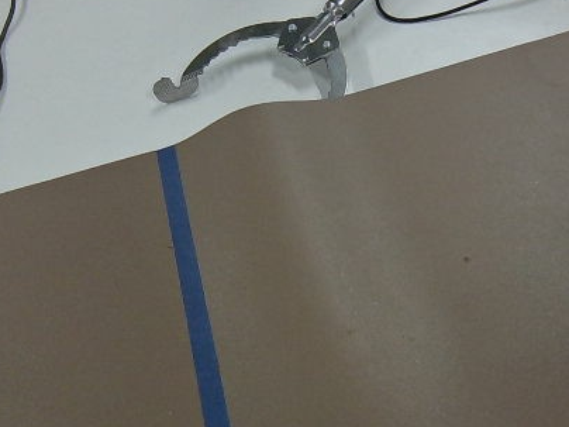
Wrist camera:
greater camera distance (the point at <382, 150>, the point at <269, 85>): point at <269, 85>
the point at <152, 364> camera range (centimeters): 28
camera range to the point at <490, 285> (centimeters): 28
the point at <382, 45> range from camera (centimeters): 52
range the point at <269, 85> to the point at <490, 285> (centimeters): 29
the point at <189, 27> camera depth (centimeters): 57
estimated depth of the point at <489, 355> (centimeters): 26
